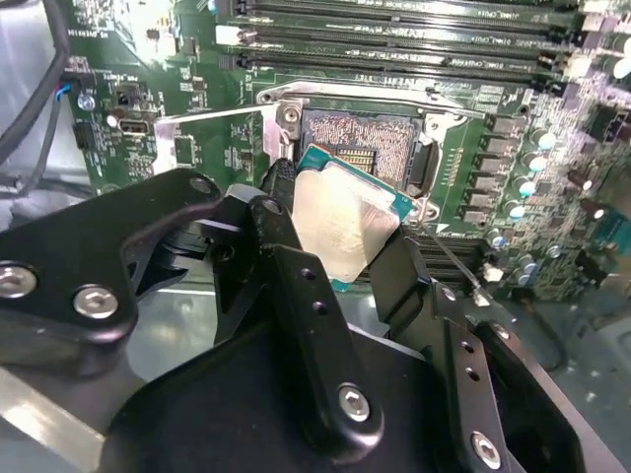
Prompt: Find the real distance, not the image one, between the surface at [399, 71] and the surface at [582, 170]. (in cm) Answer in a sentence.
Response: The surface at [399, 71] and the surface at [582, 170] are 11.4 centimetres apart.

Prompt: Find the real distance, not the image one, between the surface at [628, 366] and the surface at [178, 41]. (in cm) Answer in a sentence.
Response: The surface at [628, 366] and the surface at [178, 41] are 26.2 centimetres apart.

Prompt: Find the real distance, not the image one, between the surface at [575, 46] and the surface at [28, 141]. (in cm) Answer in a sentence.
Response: The surface at [575, 46] and the surface at [28, 141] are 27.3 centimetres apart.

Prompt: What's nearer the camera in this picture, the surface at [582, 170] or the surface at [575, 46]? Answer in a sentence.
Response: Between the surface at [582, 170] and the surface at [575, 46], the one more in the foreground is the surface at [575, 46].

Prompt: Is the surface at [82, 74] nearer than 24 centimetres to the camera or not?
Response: Yep.

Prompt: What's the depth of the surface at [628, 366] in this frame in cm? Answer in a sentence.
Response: Measured from the camera, the surface at [628, 366] is 18.8 centimetres away.

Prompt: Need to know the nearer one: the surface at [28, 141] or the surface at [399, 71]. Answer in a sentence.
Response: The surface at [28, 141] and the surface at [399, 71] differ in depth, and the closer of them is the surface at [399, 71].

